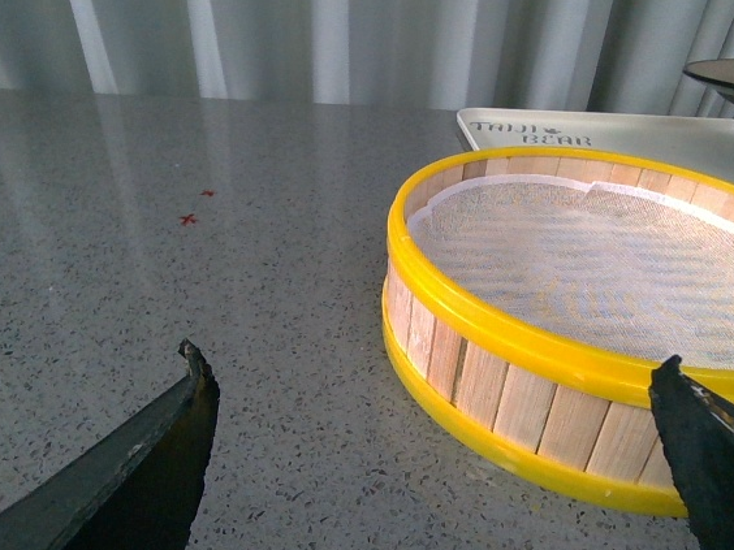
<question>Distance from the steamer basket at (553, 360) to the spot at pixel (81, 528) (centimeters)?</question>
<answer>roughly 14.7 centimeters</answer>
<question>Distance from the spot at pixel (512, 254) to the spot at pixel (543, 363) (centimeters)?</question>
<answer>roughly 13.5 centimeters</answer>
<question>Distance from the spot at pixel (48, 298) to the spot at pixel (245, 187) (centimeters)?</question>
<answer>roughly 18.2 centimeters</answer>
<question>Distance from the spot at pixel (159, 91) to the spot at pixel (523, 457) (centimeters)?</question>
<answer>roughly 68.1 centimeters</answer>
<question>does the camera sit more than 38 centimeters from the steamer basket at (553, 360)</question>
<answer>no</answer>
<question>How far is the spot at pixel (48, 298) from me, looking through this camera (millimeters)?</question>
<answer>roughly 300 millimeters</answer>
